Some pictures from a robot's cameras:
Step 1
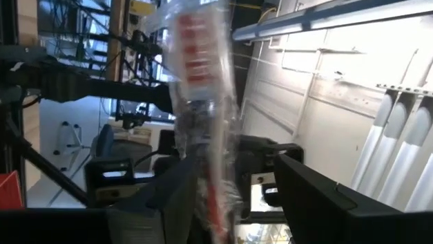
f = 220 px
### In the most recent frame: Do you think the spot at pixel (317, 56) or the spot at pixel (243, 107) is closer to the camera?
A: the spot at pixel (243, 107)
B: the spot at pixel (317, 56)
B

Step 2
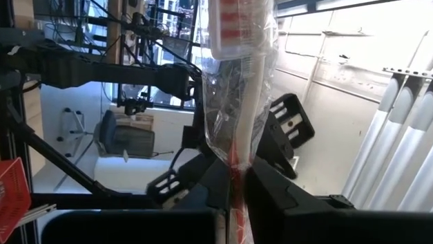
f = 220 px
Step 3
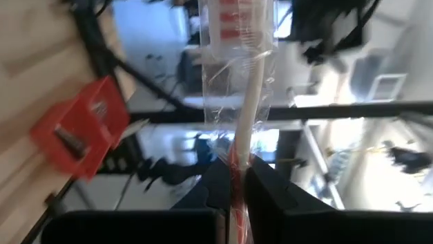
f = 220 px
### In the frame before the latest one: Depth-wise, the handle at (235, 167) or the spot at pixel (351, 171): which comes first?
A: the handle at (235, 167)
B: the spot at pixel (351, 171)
A

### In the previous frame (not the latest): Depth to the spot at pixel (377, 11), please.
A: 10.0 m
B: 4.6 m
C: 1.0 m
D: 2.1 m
D

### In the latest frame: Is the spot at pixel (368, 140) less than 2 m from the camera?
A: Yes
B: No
B

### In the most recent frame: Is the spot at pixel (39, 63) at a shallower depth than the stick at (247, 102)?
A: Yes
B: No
B

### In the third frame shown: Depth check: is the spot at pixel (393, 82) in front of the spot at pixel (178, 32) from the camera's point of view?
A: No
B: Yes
B

